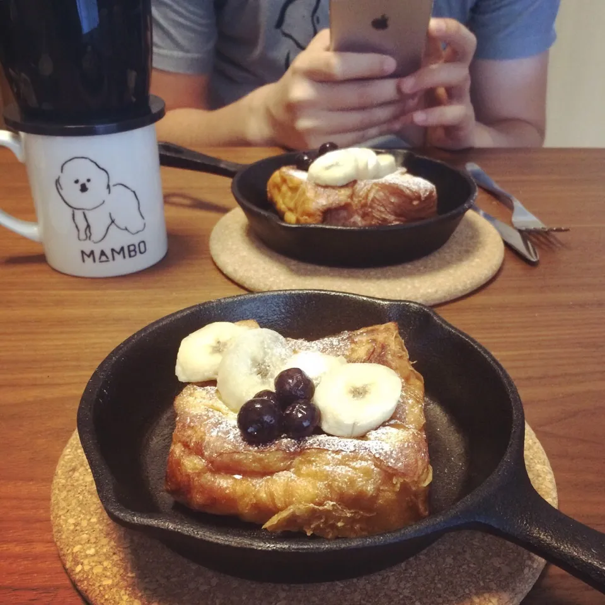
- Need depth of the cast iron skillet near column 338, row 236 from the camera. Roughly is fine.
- Roughly 53 centimetres.
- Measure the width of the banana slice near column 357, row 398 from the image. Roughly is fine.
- Roughly 3 centimetres.
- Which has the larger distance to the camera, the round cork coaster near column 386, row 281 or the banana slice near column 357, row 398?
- The round cork coaster.
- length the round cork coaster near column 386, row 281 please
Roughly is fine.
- Roughly 17 centimetres.
